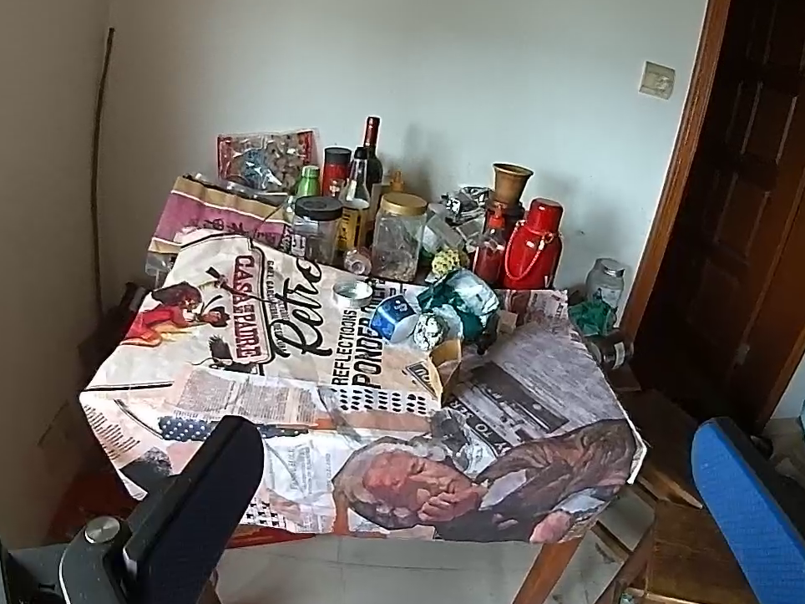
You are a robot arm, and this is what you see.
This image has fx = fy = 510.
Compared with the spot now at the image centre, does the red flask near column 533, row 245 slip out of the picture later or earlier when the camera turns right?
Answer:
later
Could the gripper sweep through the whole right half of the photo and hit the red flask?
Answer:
yes
